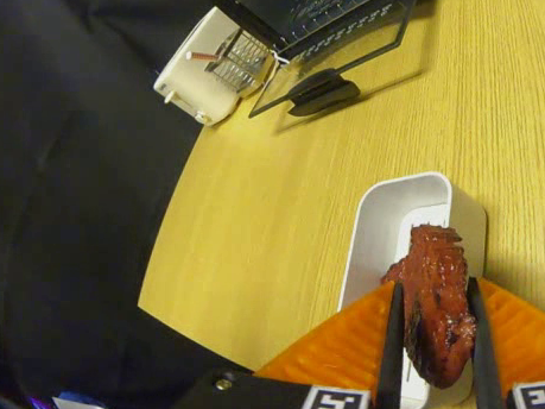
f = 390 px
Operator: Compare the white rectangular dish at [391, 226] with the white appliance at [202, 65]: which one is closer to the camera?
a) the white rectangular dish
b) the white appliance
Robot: a)
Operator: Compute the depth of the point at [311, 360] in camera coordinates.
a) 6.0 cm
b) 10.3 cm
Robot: b)
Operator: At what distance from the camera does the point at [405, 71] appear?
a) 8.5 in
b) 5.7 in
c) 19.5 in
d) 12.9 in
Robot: d)
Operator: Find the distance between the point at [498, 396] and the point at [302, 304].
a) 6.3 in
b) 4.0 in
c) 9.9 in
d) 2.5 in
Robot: c)
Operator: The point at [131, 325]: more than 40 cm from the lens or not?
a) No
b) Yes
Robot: b)
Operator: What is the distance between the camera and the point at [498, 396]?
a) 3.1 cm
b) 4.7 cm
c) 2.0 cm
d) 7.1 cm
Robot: d)
